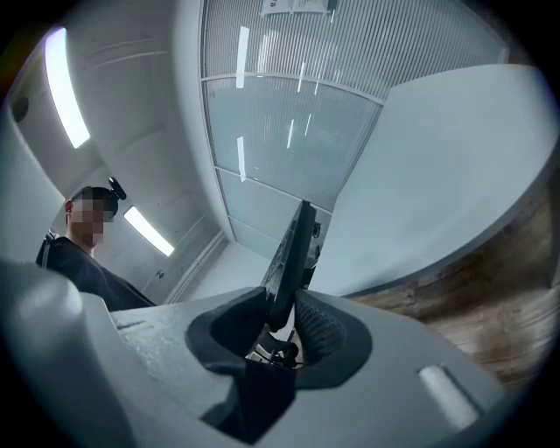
the spot at x=202, y=238 depth (from camera): 3.40 m.
direct distance the spot at x=372, y=190–the spot at x=248, y=234: 2.65 m.
the spot at x=372, y=190 depth value: 0.47 m.
the spot at x=342, y=157–the spot at x=166, y=236 distance: 3.78 m.
est. distance the spot at x=243, y=271 to the spot at x=175, y=192: 2.50 m.
depth to the spot at x=175, y=192: 2.48 m.
the spot at x=166, y=236 z distance from camera: 2.64 m.
